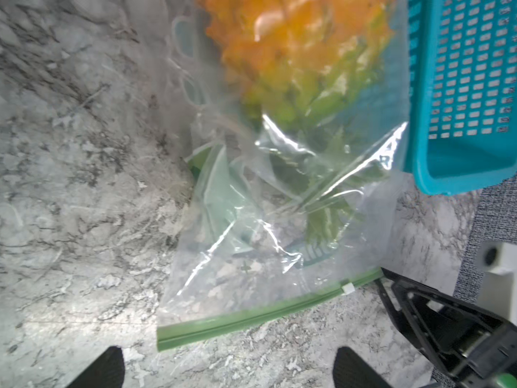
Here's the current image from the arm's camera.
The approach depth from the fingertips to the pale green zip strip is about 8.4 centimeters.
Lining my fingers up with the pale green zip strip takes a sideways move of 4.1 centimeters to the left.
